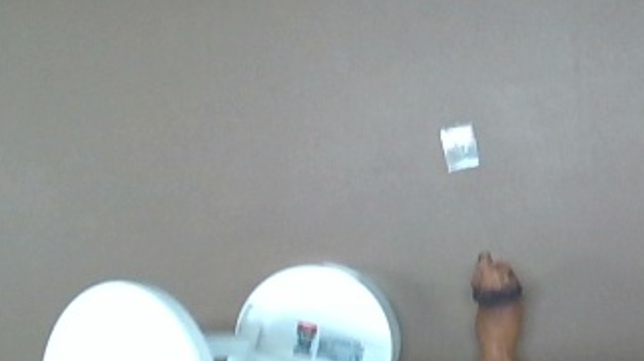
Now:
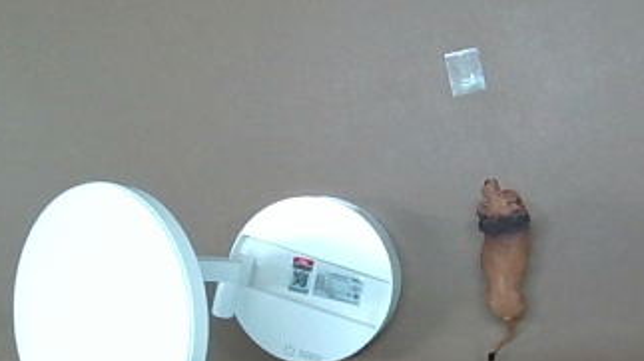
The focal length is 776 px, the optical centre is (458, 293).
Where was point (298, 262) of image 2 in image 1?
[301, 329]
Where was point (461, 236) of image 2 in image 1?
[457, 301]
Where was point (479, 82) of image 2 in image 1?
[473, 157]
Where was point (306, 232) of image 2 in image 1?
[309, 300]
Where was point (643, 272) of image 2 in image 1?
[630, 335]
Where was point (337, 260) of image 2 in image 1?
[339, 326]
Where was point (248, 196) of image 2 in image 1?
[253, 266]
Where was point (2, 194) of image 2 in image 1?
[20, 261]
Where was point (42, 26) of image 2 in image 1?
[60, 104]
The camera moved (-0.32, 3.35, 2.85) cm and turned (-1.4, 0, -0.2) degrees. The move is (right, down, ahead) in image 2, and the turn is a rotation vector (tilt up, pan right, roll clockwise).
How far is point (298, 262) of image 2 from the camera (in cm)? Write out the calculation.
Same point in image 1: (301, 329)
Lens distortion: small
Corrected for the turn = (301, 329) rotated by (1.4, 0, 0.2) degrees = (301, 309)
Shift in y = 309 - 262 = 47 px
Pixels from centre = 309 - 293 = 16 px
Depth = (focal length * move down - pixels from centre * move ahead) / shift = (776 * 3.35 - 16 * 2.85) / 47 = (2599.6 - 45.6) / 47 = 2554 / 47 = 54.3 cm
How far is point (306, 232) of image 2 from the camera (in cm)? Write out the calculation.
Same point in image 1: (309, 300)
Lens distortion: small
Corrected for the turn = (309, 300) rotated by (1.4, 0, 0.2) degrees = (309, 281)
Shift in y = 281 - 232 = 49 px
Pixels from centre = 281 - 293 = -12 px
Depth = (focal length * move down - pixels from centre * move ahead) / shift = (776 * 3.35 - (-12) * 2.85) / 49 = (2599.6 - (-34.2)) / 49 = 2633.8 / 49 = 53.8 cm
